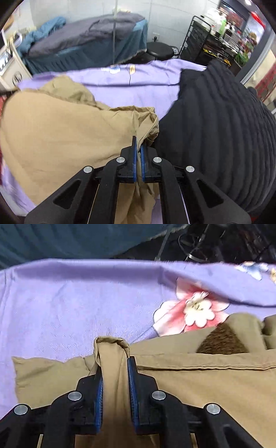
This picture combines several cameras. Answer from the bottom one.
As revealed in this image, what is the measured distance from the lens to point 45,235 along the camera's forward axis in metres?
0.625

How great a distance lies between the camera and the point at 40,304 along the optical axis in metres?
0.231

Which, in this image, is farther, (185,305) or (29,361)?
(185,305)

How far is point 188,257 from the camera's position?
1.132m

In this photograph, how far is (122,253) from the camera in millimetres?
780

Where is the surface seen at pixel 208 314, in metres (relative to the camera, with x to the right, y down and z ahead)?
(0.120, -0.033, 0.281)

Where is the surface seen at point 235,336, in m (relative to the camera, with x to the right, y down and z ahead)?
(0.114, 0.004, 0.185)

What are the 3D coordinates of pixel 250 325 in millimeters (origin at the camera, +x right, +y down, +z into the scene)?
(141, -9, 190)

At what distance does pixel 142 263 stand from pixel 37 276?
16.6cm

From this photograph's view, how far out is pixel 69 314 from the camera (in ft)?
0.772

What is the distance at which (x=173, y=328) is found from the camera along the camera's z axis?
0.838ft

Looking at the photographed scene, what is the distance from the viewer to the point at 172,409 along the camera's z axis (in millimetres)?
71

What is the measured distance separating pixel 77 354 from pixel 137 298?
119 millimetres

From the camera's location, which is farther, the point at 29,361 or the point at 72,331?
the point at 72,331

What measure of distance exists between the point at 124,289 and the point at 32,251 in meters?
0.776

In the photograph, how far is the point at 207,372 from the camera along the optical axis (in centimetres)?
14.3

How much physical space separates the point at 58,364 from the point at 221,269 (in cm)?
34.7

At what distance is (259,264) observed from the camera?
1.237 ft

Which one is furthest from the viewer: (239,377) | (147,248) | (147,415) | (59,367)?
(147,248)

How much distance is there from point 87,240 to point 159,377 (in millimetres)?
746

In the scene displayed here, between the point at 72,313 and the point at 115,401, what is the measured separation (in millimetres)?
172

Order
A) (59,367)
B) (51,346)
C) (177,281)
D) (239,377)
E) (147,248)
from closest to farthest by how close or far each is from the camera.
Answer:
1. (239,377)
2. (59,367)
3. (51,346)
4. (177,281)
5. (147,248)

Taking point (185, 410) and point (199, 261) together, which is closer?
point (185, 410)
